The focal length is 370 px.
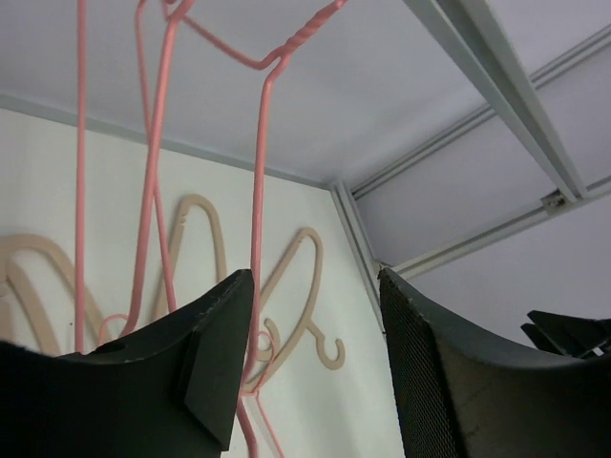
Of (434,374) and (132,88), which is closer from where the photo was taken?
(434,374)

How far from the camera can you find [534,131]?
0.349m

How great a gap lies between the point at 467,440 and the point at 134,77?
61.6cm

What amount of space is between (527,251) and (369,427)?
52.7cm

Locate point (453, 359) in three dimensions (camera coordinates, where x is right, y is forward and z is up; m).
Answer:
(0.026, 0.068, -0.024)

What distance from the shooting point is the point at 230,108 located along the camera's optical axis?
0.663m

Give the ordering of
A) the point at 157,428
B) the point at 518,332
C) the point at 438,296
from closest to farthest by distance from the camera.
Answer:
the point at 157,428, the point at 518,332, the point at 438,296

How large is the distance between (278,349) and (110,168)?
1.297 ft

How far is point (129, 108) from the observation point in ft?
1.946

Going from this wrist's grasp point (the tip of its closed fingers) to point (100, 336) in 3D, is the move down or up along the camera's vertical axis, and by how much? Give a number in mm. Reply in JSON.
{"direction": "down", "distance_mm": 109}

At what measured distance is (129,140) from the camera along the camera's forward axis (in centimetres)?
61.0

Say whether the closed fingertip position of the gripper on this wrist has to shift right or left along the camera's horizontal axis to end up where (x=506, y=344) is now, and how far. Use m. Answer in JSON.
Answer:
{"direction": "right", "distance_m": 0.040}

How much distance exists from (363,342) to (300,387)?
237mm

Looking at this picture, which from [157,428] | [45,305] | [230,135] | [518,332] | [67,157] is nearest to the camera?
[157,428]

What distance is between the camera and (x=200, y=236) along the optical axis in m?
0.627

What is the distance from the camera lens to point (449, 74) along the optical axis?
75.8cm

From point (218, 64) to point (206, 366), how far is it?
22.31 inches

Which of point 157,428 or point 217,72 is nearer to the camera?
point 157,428

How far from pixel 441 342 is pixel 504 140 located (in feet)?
3.160

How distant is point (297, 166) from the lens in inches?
36.22

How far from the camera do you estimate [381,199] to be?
110.8cm

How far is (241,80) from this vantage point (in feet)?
2.000

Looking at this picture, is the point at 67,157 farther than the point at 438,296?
No

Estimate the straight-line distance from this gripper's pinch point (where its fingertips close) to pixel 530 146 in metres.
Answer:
0.336

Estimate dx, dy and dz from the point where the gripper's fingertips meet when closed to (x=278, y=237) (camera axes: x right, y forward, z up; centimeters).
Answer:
(-6.8, 62.8, 0.4)

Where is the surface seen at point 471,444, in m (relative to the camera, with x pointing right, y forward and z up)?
(0.029, 0.066, -0.038)

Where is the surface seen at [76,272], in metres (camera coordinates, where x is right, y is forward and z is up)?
(-0.288, 0.456, -0.053)
